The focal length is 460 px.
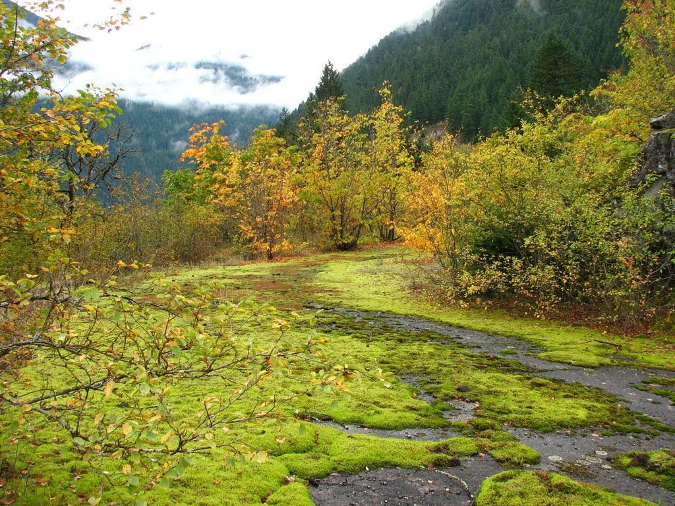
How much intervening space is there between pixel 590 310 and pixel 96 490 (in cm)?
1022

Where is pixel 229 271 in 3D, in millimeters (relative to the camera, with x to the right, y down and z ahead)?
(-4407, 741, 18609)

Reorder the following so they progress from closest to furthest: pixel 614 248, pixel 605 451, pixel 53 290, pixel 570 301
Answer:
pixel 53 290
pixel 605 451
pixel 614 248
pixel 570 301

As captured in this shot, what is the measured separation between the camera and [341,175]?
25.9 meters

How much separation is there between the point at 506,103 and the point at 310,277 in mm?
52701

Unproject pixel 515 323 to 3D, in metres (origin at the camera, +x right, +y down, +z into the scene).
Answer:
(4.01, 1.59, 10.28)

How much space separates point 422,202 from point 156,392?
11.3m

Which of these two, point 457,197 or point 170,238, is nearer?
point 457,197

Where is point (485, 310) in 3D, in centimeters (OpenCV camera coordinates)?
(370, 144, 1138)

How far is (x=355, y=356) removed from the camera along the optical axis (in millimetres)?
7691

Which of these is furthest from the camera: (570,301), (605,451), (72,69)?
(570,301)

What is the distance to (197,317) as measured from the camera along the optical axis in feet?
9.05

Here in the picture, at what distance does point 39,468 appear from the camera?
3.71m

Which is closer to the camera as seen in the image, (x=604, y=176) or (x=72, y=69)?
(x=72, y=69)

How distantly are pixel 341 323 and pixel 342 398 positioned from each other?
4.22 m

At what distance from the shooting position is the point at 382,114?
26844 mm

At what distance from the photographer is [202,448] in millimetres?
2406

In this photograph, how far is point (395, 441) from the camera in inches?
192

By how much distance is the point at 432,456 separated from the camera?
14.8ft

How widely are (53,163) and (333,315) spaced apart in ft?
21.8

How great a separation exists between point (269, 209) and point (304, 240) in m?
6.07

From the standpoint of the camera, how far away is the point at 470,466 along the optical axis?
14.4ft

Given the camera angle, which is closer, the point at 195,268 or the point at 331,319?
the point at 331,319
